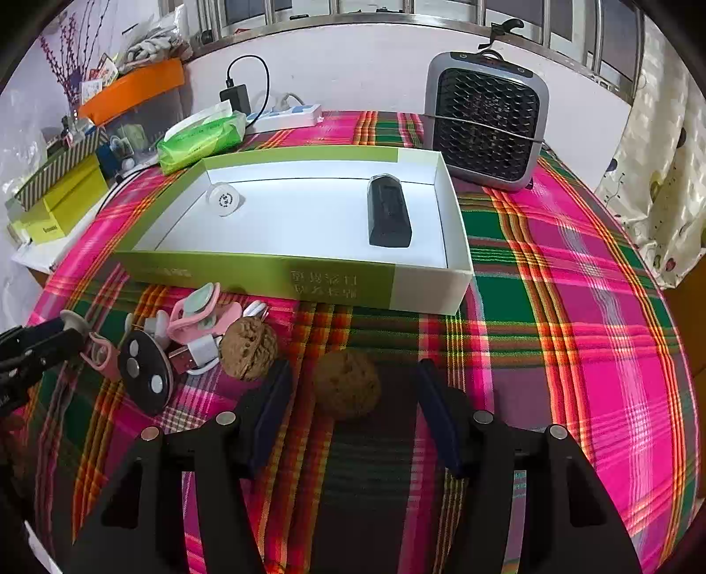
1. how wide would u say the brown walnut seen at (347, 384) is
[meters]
0.03 meters
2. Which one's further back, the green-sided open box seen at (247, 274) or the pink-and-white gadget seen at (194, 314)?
the green-sided open box
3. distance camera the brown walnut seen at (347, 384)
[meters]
0.10 meters
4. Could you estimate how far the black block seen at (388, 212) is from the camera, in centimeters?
17 centimeters
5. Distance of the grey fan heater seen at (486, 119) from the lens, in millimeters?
179 millimeters
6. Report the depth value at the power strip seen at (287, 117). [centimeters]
36 centimeters
